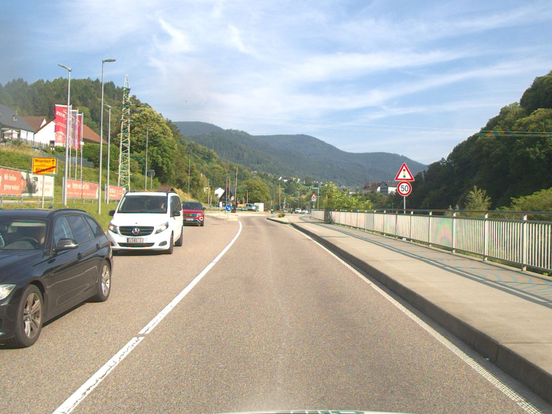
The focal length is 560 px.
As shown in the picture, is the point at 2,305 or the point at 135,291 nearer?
the point at 2,305

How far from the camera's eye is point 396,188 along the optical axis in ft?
75.2

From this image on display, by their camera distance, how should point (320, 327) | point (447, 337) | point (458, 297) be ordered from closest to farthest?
point (447, 337)
point (320, 327)
point (458, 297)

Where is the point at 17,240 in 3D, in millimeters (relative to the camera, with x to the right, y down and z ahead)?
(-3521, 430, 7683)

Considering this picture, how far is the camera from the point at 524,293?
27.9 ft

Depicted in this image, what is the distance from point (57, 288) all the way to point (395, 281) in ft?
19.9

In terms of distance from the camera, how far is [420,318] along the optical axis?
7.62m

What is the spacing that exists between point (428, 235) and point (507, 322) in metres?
12.6

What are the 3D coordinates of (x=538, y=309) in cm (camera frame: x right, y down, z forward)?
(340, 127, 714)

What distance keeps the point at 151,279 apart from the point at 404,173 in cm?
1460

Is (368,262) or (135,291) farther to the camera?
(368,262)

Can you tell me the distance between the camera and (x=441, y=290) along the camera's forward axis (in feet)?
28.9

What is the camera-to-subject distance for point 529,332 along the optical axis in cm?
588

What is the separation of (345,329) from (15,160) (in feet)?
260

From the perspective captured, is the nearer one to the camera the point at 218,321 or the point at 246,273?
the point at 218,321

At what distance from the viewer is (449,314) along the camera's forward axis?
7.27 metres

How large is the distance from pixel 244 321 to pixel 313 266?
6874mm

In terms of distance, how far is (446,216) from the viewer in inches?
668

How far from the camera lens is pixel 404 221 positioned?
73.8 ft

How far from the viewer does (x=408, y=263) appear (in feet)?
42.1

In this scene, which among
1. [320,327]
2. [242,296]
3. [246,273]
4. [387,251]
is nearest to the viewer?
[320,327]

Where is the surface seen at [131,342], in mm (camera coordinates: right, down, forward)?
(-1569, 1413, 6126)

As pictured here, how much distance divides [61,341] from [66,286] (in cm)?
96
